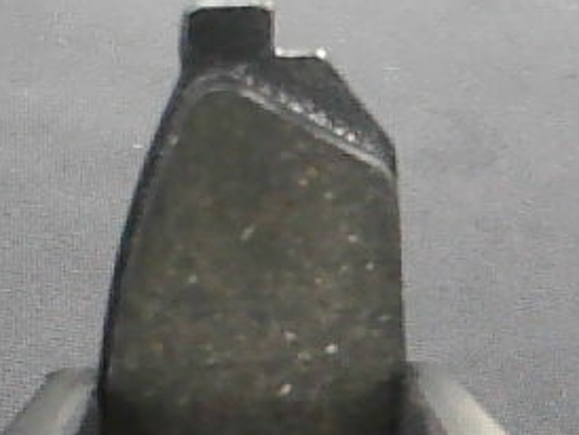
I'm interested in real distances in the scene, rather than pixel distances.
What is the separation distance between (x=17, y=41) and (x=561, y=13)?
0.34m

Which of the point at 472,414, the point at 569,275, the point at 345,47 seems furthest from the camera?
the point at 345,47

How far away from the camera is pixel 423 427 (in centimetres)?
10.4

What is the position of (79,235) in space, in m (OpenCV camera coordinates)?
(-0.099, 0.008, 0.489)

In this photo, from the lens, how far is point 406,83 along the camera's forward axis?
0.60 meters

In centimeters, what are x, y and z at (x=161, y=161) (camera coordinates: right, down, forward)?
(-1.4, -0.6, 11.2)

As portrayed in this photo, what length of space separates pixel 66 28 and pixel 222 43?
53.6 cm

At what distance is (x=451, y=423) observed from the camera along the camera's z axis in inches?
4.05

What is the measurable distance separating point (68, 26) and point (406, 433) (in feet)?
1.83

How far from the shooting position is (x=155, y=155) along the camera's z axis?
113mm

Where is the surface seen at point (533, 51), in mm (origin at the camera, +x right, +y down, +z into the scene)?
(146, -100, 633)

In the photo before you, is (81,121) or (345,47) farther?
(345,47)

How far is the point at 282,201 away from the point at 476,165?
0.44 metres

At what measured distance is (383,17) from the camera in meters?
0.66

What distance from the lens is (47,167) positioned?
526mm

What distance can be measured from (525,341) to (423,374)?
34.9 centimetres

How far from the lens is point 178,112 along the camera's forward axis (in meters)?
0.11

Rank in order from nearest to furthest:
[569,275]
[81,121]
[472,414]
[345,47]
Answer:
[472,414] < [569,275] < [81,121] < [345,47]

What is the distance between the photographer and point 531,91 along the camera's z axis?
601 mm

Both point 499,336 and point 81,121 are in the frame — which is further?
point 81,121

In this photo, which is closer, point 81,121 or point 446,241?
point 446,241

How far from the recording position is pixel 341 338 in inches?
4.59
